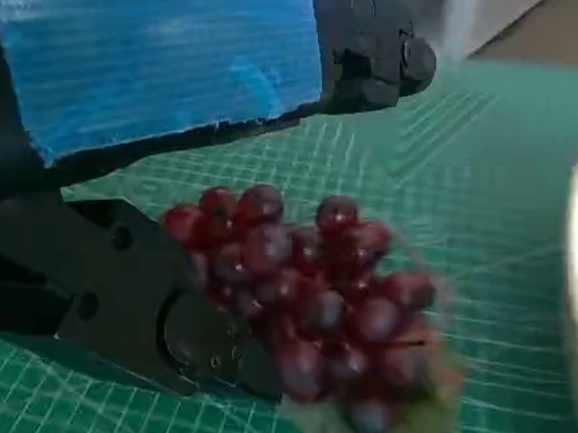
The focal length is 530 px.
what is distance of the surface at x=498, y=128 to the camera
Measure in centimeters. 33.3
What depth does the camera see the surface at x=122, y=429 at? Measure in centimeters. 19.7
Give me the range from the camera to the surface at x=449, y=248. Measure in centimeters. 25.7
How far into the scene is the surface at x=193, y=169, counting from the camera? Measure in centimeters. 30.8
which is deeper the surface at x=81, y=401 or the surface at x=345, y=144 surface at x=345, y=144
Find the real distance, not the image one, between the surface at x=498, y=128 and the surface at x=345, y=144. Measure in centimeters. 10.2
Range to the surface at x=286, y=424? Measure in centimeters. 19.6
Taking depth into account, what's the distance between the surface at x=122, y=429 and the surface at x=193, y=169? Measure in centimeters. 15.3
